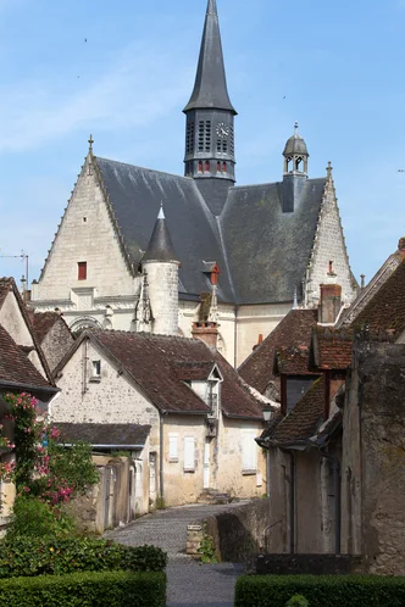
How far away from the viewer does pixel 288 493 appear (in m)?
21.3

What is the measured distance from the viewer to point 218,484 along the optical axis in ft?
126

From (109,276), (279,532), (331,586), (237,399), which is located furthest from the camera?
(109,276)

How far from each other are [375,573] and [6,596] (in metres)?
3.45

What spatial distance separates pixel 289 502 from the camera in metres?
21.1

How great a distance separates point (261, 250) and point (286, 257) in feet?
5.50

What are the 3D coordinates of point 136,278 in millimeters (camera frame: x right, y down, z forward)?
(-3288, -1237, 66396)

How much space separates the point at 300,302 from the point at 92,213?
11.7 meters

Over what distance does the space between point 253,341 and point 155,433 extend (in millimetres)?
36384

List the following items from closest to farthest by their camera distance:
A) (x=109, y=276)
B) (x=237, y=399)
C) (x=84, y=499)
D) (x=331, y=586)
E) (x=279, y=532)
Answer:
1. (x=331, y=586)
2. (x=279, y=532)
3. (x=84, y=499)
4. (x=237, y=399)
5. (x=109, y=276)

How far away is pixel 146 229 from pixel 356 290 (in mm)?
12128

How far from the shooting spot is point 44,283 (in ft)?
229

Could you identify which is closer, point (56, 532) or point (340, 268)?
point (56, 532)

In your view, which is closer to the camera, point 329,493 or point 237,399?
point 329,493

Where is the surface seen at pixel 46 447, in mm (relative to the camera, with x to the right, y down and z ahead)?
(-2399, 2229, 20745)

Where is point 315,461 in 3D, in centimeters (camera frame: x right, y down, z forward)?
(162, 227, 1926)

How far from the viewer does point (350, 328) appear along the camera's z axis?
18597 mm

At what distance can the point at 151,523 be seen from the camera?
30.4 m

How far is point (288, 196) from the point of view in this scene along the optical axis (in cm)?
7416

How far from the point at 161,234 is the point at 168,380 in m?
28.9

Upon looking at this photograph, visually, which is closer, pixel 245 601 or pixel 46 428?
pixel 245 601

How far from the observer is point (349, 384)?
573 inches

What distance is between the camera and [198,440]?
123 ft
